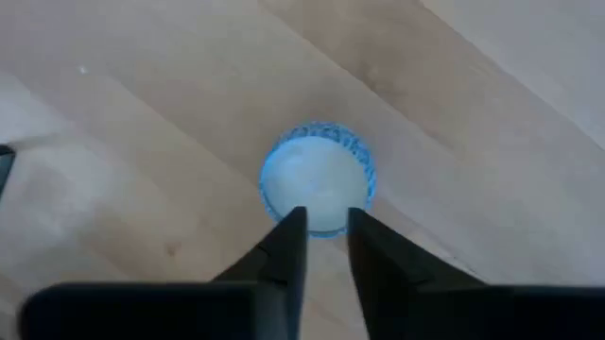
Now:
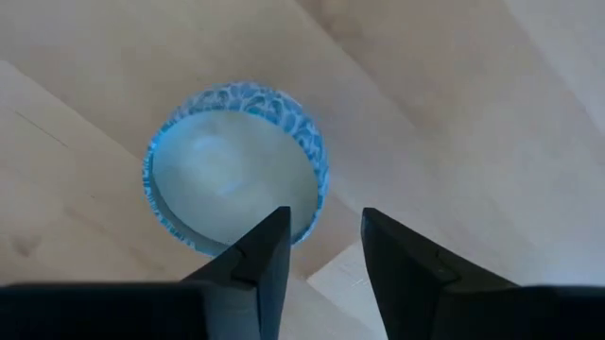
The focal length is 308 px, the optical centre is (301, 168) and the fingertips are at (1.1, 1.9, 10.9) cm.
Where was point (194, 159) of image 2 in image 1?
[288, 172]
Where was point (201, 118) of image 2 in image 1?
[293, 143]
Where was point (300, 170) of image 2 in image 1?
[354, 173]
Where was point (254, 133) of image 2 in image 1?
[325, 150]
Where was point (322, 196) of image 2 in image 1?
[371, 189]
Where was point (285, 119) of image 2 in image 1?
[343, 139]
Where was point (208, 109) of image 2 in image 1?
[296, 137]
